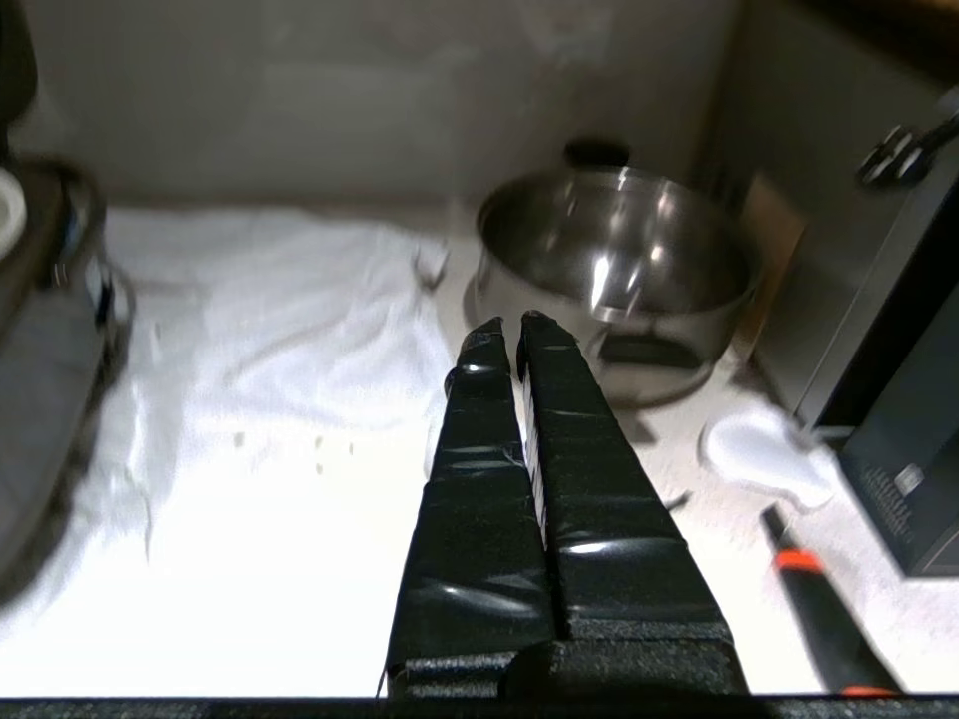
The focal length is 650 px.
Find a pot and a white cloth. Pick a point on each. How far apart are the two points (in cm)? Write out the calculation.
Pot: at (616, 253), depth: about 67.3 cm
White cloth: at (213, 590), depth: about 42.1 cm
Offset in the image plane: about 41.4 cm
Depth offset = 67.3 - 42.1 = 25.2 cm
Straight-line distance = sqrt(offset in the image plane^2 + depth offset^2) = sqrt(41.4^2 + 25.2^2) = 48.5 cm
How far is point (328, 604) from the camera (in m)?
0.42
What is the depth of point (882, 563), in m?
0.48
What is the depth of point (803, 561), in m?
0.47
